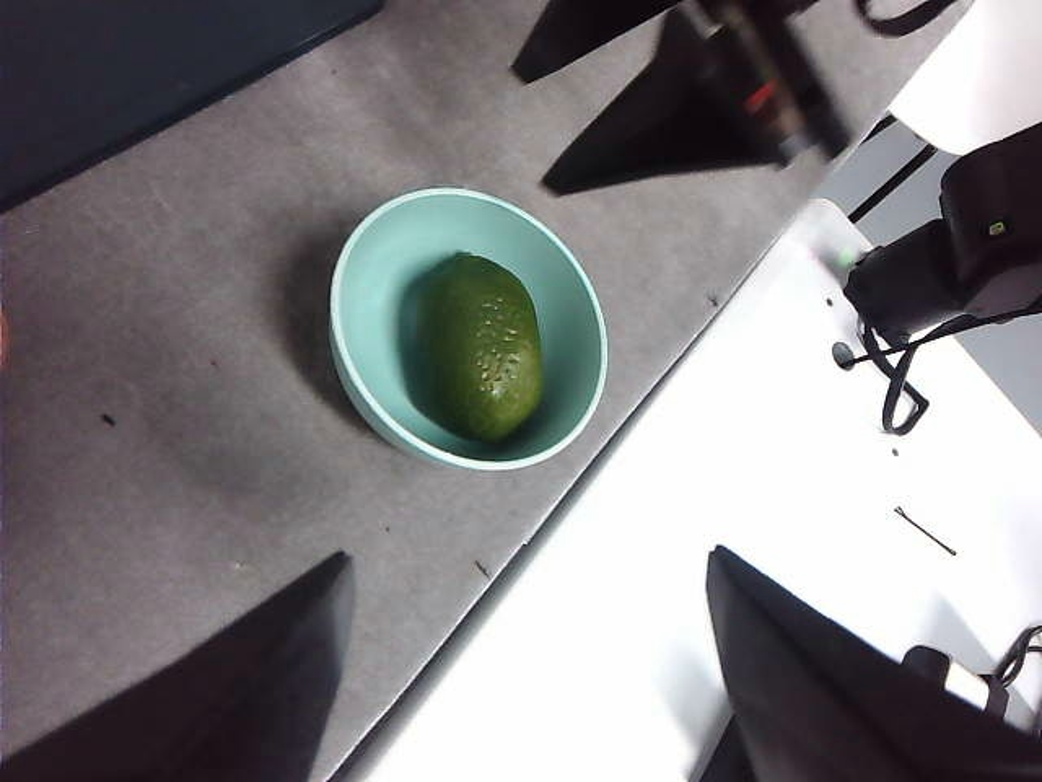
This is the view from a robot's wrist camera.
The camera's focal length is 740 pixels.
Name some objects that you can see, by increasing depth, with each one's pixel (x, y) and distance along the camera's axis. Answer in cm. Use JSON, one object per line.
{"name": "green avocado", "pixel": [479, 338], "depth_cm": 30.5}
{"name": "light teal bowl", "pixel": [376, 269], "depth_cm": 32.7}

